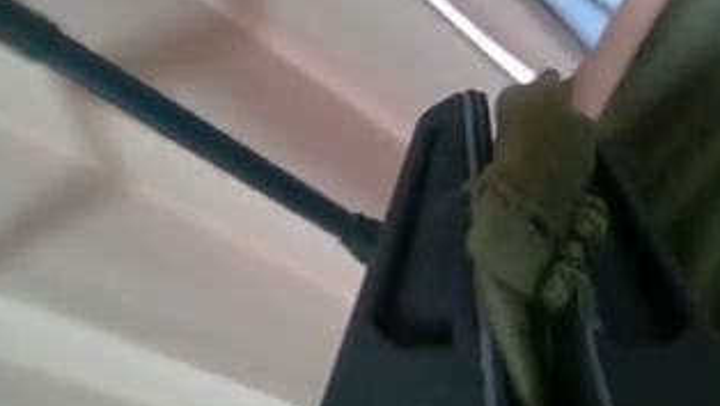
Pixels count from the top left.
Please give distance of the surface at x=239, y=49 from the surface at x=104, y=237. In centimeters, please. 19.3 centimeters
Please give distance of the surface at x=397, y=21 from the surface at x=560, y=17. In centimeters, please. 14.6 centimeters
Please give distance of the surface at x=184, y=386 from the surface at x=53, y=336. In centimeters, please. 12.8 centimeters
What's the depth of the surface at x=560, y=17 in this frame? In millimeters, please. 633 millimeters
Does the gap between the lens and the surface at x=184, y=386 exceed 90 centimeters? no
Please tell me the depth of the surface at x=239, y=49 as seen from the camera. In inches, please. 24.6 inches
